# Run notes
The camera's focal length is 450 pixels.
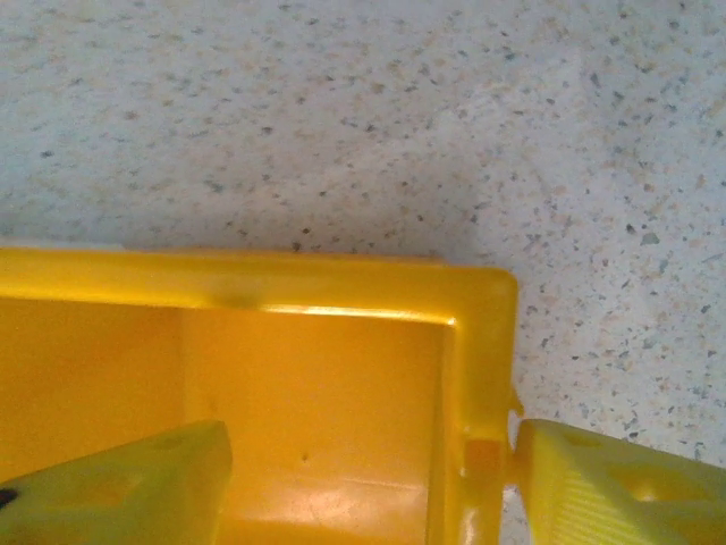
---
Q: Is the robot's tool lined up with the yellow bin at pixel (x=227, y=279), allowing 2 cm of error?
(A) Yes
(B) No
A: (B)
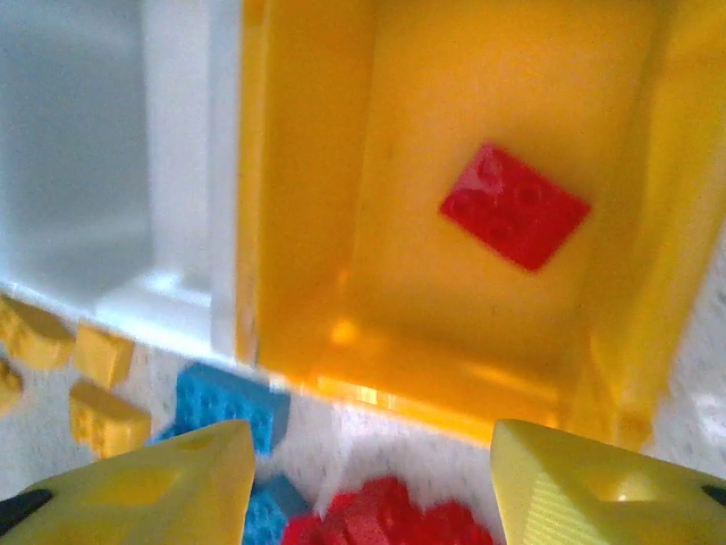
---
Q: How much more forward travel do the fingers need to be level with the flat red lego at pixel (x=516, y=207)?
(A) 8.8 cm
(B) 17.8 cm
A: (A)
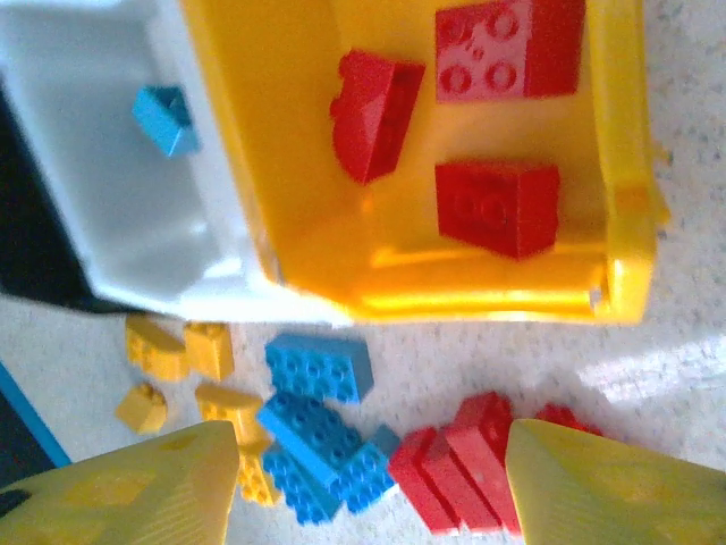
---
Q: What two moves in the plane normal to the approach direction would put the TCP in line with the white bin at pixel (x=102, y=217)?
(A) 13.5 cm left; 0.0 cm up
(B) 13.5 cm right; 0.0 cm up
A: (A)
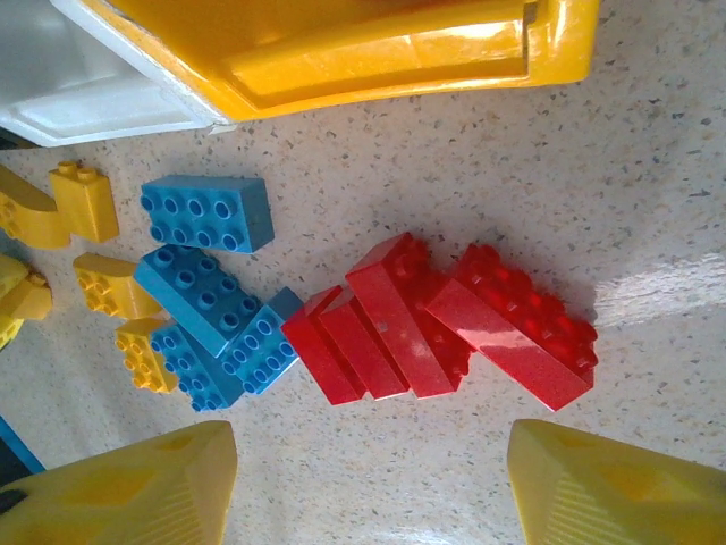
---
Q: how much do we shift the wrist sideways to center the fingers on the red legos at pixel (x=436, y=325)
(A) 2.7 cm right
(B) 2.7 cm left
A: (A)
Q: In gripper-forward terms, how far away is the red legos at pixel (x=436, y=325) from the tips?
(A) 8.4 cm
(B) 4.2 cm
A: (A)
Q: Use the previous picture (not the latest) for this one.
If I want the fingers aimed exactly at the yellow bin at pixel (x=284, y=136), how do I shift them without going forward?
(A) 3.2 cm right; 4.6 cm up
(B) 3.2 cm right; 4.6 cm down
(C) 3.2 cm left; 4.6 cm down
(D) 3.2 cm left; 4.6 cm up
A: (D)
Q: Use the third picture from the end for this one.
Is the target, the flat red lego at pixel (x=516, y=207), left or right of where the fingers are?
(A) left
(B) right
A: (B)
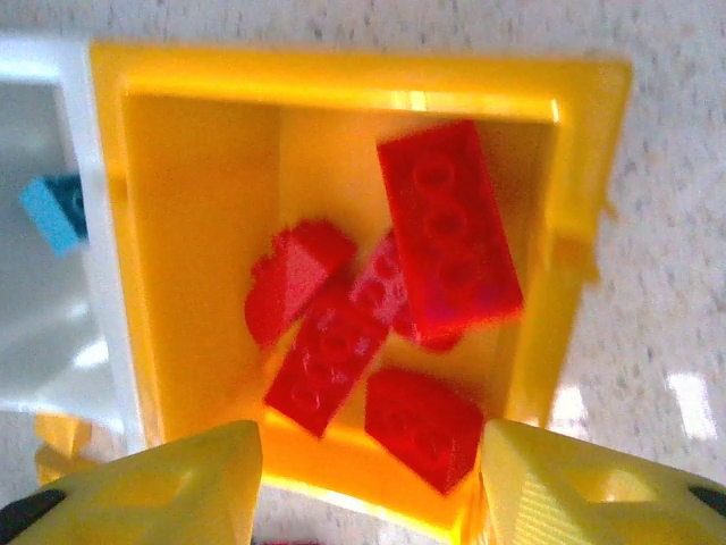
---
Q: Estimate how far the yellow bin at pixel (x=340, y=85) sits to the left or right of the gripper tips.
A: 0.6 cm left
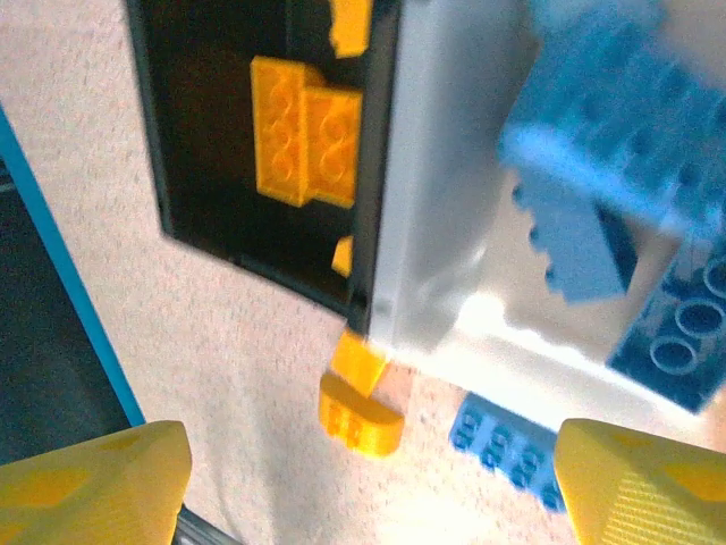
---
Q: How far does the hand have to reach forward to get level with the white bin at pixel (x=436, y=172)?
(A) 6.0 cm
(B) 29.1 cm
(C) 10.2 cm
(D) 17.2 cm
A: (A)
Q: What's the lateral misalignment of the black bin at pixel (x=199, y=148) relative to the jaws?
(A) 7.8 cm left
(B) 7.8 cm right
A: (A)
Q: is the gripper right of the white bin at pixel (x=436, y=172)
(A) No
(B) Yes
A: (A)
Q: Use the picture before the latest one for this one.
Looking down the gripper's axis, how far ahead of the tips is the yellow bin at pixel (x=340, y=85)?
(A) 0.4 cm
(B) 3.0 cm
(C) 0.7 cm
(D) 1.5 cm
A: (B)
